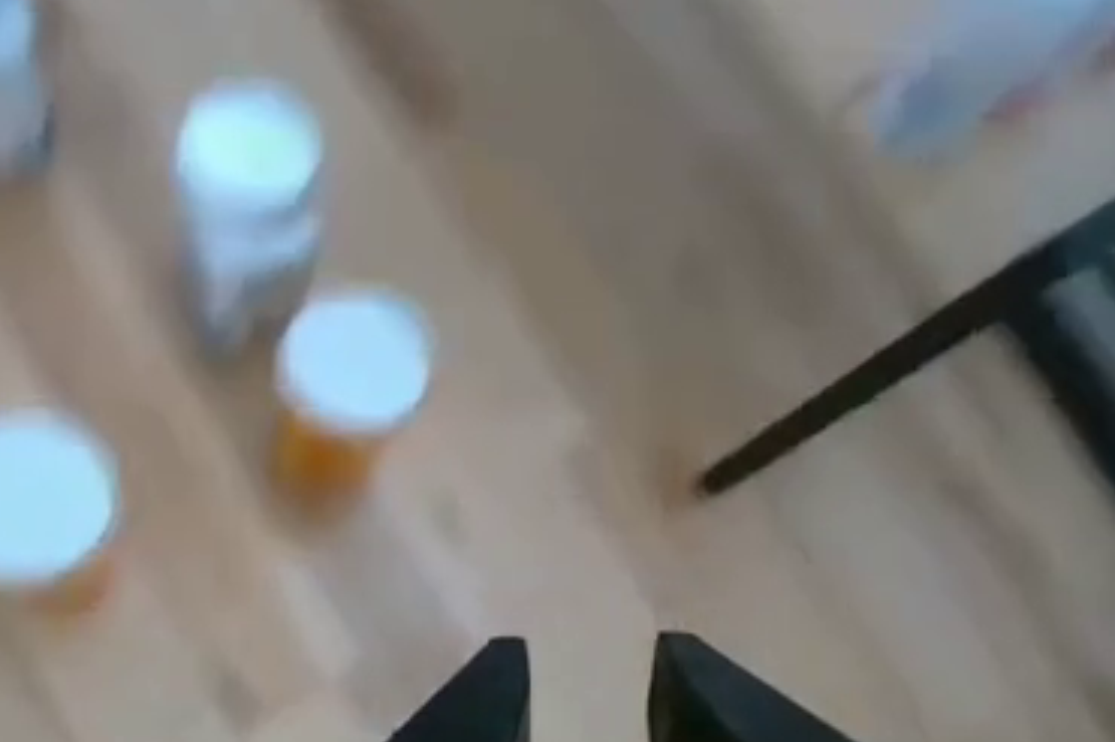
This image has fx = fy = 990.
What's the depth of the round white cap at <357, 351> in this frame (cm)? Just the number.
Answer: 30.7
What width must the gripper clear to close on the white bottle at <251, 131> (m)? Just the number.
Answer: 0.043
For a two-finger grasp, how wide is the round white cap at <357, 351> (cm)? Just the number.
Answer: 4.7
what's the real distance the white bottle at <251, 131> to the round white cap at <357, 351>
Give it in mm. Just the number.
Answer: 70
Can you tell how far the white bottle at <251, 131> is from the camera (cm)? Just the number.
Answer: 28.4
